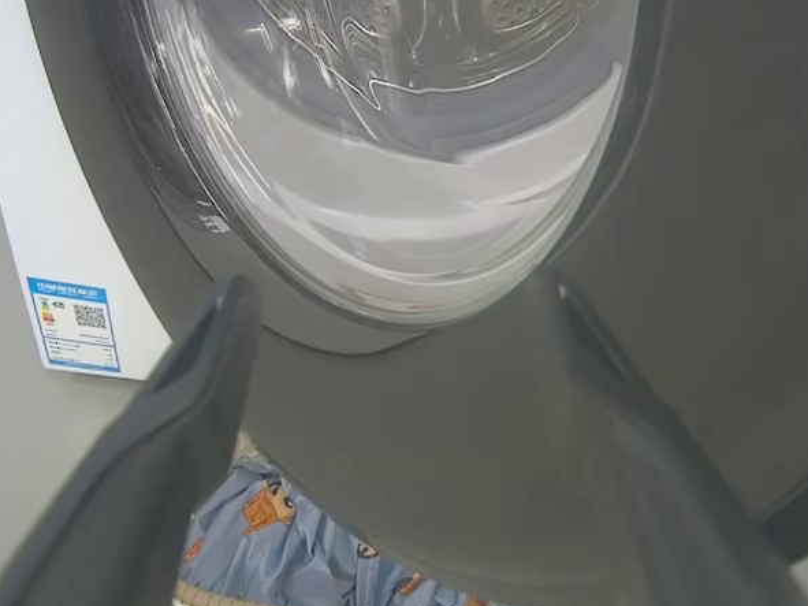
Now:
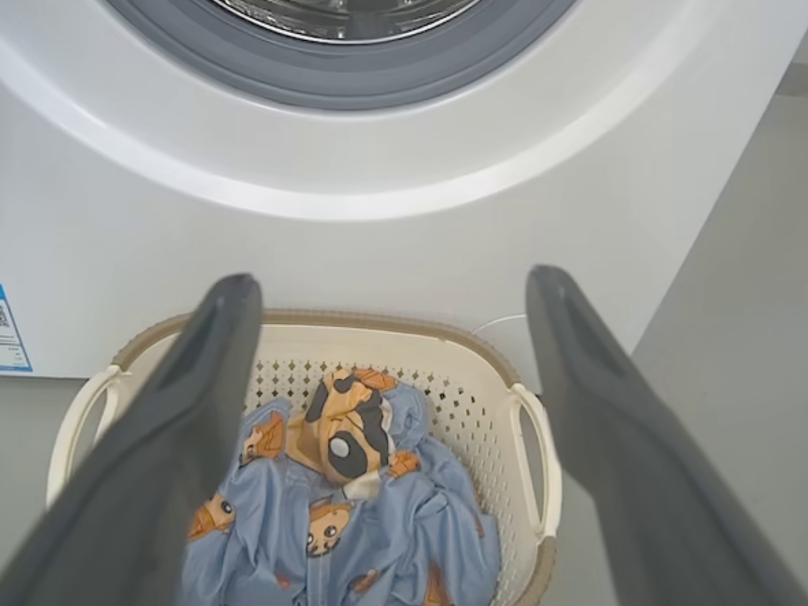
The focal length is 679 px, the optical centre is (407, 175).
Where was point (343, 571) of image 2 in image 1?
[390, 575]
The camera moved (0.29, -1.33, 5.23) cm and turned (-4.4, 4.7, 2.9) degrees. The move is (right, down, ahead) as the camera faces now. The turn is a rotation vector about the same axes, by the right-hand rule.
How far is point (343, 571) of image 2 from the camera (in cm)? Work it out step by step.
Same point in image 1: (390, 575)
Lens distortion: small
With the camera's turn undone = (390, 575) rotated by (4.4, -4.7, -2.9) degrees = (354, 511)
Shift in y = 511 - 571 = -60 px
Pixels from centre = 511 - 175 = 336 px
Depth = (focal length * move down - pixels from centre * move ahead) / shift = (679 * (-1.33) - 336 * 5.23) / (-60) = (-903.07 - 1757.28) / (-60) = -2660.35 / (-60) = 44.3 cm
